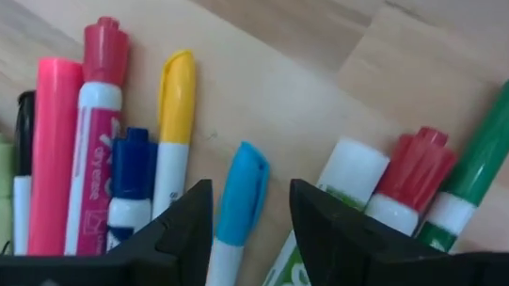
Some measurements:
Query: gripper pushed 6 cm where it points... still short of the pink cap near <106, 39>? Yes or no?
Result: no
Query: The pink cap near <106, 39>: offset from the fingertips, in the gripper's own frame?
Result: 5.8 cm to the left, then 4.9 cm up, then 3.5 cm forward
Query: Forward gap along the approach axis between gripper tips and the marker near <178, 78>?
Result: 2.8 cm
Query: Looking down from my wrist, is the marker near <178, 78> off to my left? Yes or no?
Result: yes
